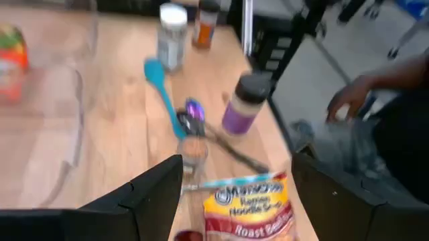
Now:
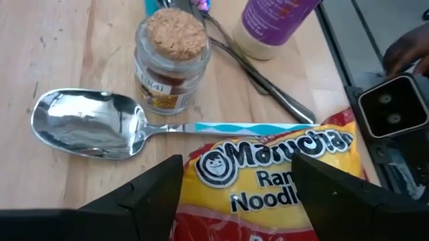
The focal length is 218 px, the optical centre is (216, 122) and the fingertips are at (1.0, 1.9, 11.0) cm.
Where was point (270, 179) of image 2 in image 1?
[246, 201]
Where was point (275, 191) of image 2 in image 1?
[248, 206]
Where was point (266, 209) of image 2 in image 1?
[244, 214]
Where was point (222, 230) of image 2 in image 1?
[226, 224]
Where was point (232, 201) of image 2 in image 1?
[229, 211]
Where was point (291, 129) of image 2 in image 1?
[254, 182]
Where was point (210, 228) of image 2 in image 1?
[221, 223]
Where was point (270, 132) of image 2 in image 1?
[243, 184]
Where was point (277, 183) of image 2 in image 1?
[249, 202]
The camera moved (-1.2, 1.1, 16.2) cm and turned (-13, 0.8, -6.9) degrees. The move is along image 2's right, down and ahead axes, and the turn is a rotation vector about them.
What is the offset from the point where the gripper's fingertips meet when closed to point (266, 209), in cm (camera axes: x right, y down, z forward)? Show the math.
Match in image 1: (244, 214)
Lens distortion: small
Without the rotation = (244, 214) rotated by (13, -0.8, 6.9) degrees = (232, 162)
Parallax in y = 162 - 209 = -47 px
Pixels from centre = 162 - 122 = 40 px
Depth = (focal length * move down - pixels from centre * move ahead) / parallax = (218 * 1.1 - 40 * 16.2) / (-47) = (239.8 - 648) / (-47) = -408.2 / (-47) = 8.7 cm
Right of the camera = (x - centre x) * depth / focal length = (266 - 216) * 8.7 / 218 = 2.0 cm
Down from the camera = (y - centre y) * depth / focal length = (209 - 122) * 8.7 / 218 = 3.5 cm
Offset = (right, down, depth) - fingertips = (2.0, 3.5, 8.7) - (1.0, 1.9, 11.0) = (1.0, 1.6, -2.3) cm
Between the fingers? maybe
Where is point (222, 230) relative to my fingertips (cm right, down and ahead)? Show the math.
Match in image 1: (226, 224)
Lens distortion: small
Without the rotation = (226, 224) rotated by (13, -0.8, 6.9) degrees = (214, 169)
Parallax in y = 169 - 230 = -61 px
Pixels from centre = 169 - 122 = 47 px
Depth = (focal length * move down - pixels from centre * move ahead) / parallax = (218 * 1.1 - 47 * 16.2) / (-61) = (239.8 - 761.4) / (-61) = -521.6 / (-61) = 8.6 cm
Right of the camera = (x - centre x) * depth / focal length = (222 - 216) * 8.6 / 218 = 0.2 cm
Down from the camera = (y - centre y) * depth / focal length = (230 - 122) * 8.6 / 218 = 4.3 cm
Offset = (right, down, depth) - fingertips = (0.2, 4.3, 8.6) - (1.0, 1.9, 11.0) = (-0.8, 2.4, -2.4) cm
Between the fingers? maybe
